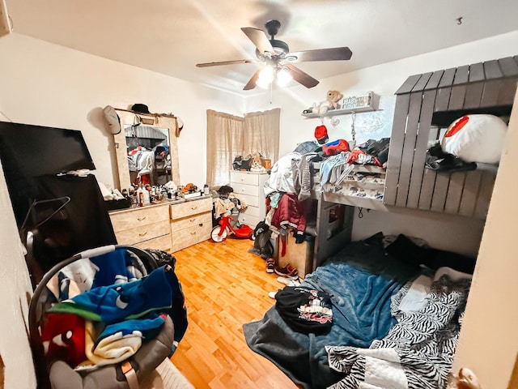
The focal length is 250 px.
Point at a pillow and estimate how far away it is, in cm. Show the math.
Position in the image: (476, 138)
Edge pixels: (441, 142), (504, 136)
Span in pixels = √((504 - 441)² + (142 - 136)²) = 63 px
Real span ≈ 39.2 cm
Distance = focal length × real span / span in pixels = 250 × 39.2 / 63 = 155.6 cm
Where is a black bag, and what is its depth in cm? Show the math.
Position in the image: (262, 241)
Edge pixels: (261, 221), (263, 258)
Span in pixels = √((263 - 261)² + (258 - 221)²) = 37 px
Real span ≈ 44.7 cm
Distance = focal length × real span / span in pixels = 250 × 44.7 / 37 = 302.0 cm
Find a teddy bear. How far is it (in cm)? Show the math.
Position in the image: (329, 102)
Edge pixels: (313, 113), (341, 93)
Span in pixels = √((341 - 313)² + (113 - 93)²) = 34 px
Real span ≈ 39.2 cm
Distance = focal length × real span / span in pixels = 250 × 39.2 / 34 = 288.2 cm
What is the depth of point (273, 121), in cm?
344.6
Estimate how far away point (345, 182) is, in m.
2.212
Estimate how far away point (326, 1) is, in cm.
172.1
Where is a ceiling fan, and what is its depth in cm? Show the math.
Position in the image: (280, 57)
Edge pixels: (197, 64), (350, 57)
Span in pixels = √((350 - 197)² + (64 - 57)²) = 153 px
Real span ≈ 119.9 cm
Distance = focal length × real span / span in pixels = 250 × 119.9 / 153 = 195.9 cm
